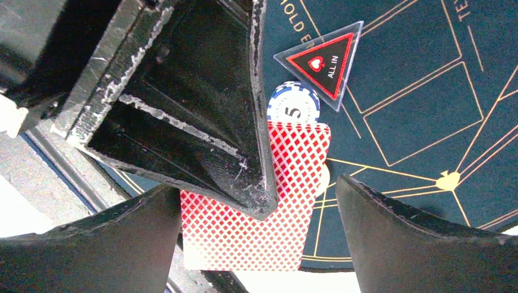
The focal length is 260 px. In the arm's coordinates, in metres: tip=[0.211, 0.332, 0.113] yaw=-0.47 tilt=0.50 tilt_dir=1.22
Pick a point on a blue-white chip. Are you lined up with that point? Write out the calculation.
Blue-white chip: pixel (294, 105)
Spot straight below the gripper: (259, 178)
Error right in the image ~ 0.022 m
Error up in the image ~ 0.026 m
Image right, in the arm's axes = (cos(yaw), sin(yaw)) = (cos(-0.47), sin(-0.47)) = (0.892, -0.453)
Image up, in the arm's axes = (-sin(yaw), cos(yaw)) = (0.453, 0.892)
Move = error right * image right + error up * image up = 0.022 * (0.892, -0.453) + 0.026 * (0.453, 0.892) = (0.031, 0.013) m
Target = tip + move = (0.211, 0.332) + (0.031, 0.013) = (0.242, 0.345) m
Length of the move = sqrt(0.031**2 + 0.013**2) = 0.034 m
Lined up (within 0.02 m)? 0.034 >= 0.02, so no
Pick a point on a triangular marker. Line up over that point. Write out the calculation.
Triangular marker: pixel (319, 63)
Spot straight below the gripper: (259, 178)
Error right in the image ~ 0.042 m
Error up in the image ~ 0.054 m
Image right, in the arm's axes = (cos(yaw), sin(yaw)) = (cos(-0.47), sin(-0.47)) = (0.892, -0.453)
Image up, in the arm's axes = (-sin(yaw), cos(yaw)) = (0.453, 0.892)
Move = error right * image right + error up * image up = 0.042 * (0.892, -0.453) + 0.054 * (0.453, 0.892) = (0.062, 0.029) m
Target = tip + move = (0.211, 0.332) + (0.062, 0.029) = (0.273, 0.361) m
Length of the move = sqrt(0.062**2 + 0.029**2) = 0.068 m
Lined up before moving (within 0.02 m)? 0.068 >= 0.02, so no
